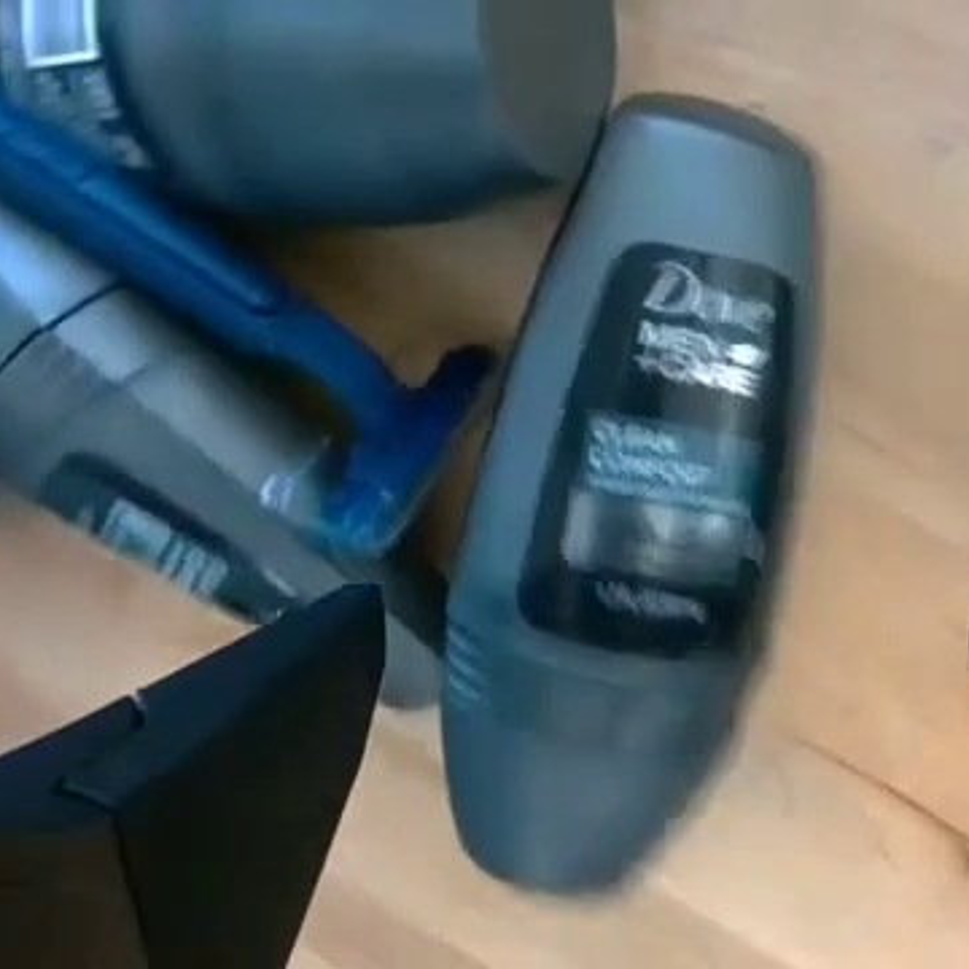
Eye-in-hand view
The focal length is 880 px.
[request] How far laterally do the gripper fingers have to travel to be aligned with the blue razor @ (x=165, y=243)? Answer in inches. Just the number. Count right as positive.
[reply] -2.9
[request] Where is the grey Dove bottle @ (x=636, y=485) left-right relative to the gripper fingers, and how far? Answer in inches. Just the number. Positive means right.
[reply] -0.3
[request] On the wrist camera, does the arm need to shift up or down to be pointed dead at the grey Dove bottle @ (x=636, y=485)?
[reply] up
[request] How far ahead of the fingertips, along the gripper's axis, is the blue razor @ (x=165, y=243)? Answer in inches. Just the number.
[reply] 1.1
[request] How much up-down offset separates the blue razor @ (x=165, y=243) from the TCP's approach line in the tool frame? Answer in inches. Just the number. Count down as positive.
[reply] -1.8
